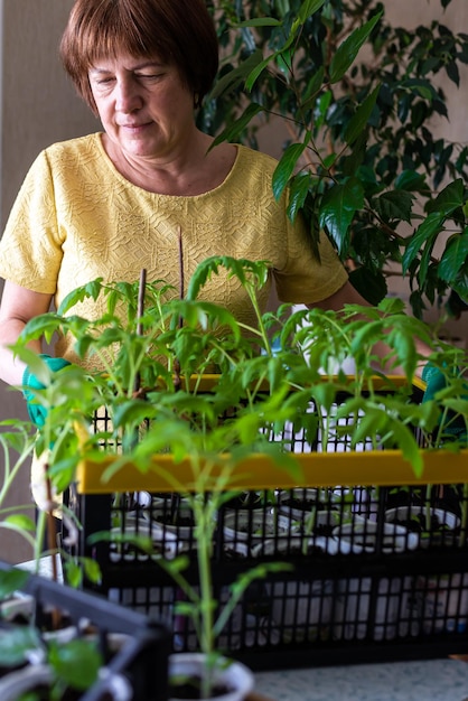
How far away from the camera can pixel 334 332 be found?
1.05m

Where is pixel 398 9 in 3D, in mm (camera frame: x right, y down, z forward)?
(544, -1130, 3225)

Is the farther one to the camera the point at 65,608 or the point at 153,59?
the point at 153,59

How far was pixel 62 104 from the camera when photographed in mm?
2018

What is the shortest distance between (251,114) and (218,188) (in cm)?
18

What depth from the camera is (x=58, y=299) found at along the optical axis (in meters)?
1.58

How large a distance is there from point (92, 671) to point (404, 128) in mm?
2155

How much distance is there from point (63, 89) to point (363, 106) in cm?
81

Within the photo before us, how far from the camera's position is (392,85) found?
234 cm

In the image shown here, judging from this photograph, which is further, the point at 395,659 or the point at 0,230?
the point at 0,230

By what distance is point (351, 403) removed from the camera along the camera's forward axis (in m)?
0.85

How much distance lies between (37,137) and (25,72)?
0.13m

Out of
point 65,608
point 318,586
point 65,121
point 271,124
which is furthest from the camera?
point 271,124

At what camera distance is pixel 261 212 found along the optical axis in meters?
1.62

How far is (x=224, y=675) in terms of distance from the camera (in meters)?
0.69

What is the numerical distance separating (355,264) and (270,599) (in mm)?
1716

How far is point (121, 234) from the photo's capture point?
5.12ft

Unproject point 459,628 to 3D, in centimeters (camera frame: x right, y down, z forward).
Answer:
(22, 27, 95)

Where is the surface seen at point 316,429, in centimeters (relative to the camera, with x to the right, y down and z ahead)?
(9, 9, 106)

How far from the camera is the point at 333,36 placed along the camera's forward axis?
8.15ft

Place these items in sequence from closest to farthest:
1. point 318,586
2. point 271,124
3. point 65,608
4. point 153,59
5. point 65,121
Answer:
point 65,608 < point 318,586 < point 153,59 < point 65,121 < point 271,124

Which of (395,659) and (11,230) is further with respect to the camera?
(11,230)

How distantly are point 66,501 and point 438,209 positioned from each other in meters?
0.68
